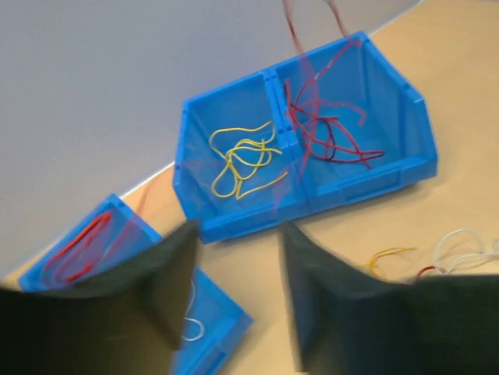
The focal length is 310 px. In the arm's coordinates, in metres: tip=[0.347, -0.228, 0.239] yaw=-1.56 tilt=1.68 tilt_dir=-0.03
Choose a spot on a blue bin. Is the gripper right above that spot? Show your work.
Blue bin: pixel (245, 103)
Going straight down, the gripper lands at: (326, 360)
Error right in the picture ≈ -0.053 m
Error up in the picture ≈ 0.371 m
Picture right, in the arm's axes = (cos(yaw), sin(yaw)) = (cos(-1.56), sin(-1.56)) = (0.011, -1.000)
Picture up, in the arm's axes = (-sin(yaw), cos(yaw)) = (1.000, 0.011)
Move = error right × picture right + error up × picture up = -0.053 × (0.011, -1.000) + 0.371 × (1.000, 0.011) = (0.370, 0.057) m
Target = tip + move = (0.347, -0.228) + (0.370, 0.057) = (0.717, -0.171) m
Length of the move = √(0.370² + 0.057²) = 0.374 m
Lined up (within 0.02 m)? 0.374 ≥ 0.02, so no
